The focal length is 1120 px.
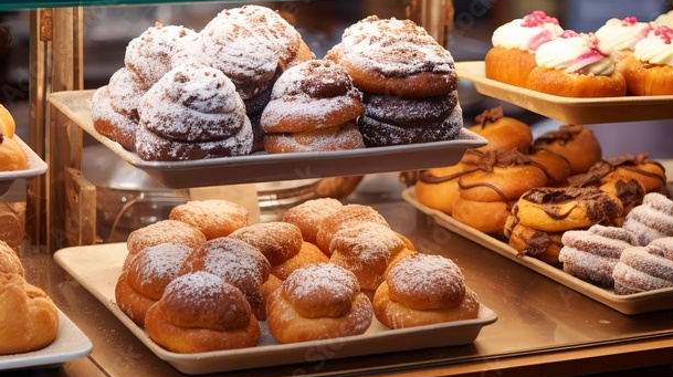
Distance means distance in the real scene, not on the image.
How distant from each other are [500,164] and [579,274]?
1.46 feet

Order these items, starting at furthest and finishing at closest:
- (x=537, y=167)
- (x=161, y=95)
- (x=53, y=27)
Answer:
(x=537, y=167) > (x=53, y=27) > (x=161, y=95)

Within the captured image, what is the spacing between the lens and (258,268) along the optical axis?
2.09m

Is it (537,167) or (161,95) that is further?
(537,167)

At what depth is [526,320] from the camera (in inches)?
86.5

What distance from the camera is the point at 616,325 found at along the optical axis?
219 centimetres

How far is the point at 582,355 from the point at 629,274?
27 cm

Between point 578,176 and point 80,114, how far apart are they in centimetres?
121

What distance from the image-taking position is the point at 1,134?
1982 mm

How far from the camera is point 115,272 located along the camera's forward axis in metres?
2.33

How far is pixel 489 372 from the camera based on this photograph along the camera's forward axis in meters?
1.99

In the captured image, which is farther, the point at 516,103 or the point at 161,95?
the point at 516,103

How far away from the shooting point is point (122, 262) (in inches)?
94.3

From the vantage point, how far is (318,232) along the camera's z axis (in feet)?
7.87

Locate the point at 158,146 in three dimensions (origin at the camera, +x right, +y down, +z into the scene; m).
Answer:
(-0.30, -0.07, 1.88)

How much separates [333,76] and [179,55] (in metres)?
0.28

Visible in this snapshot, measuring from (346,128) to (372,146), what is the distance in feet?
0.21

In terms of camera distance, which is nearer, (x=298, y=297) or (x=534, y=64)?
(x=298, y=297)

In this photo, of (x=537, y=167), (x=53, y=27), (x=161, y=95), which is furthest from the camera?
(x=537, y=167)

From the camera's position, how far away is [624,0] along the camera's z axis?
7.79 m

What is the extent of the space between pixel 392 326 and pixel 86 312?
2.02 ft

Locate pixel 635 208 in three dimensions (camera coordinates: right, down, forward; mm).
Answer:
(671, 45, 2491)

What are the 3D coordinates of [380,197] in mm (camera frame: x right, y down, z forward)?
(119, 24, 3011)
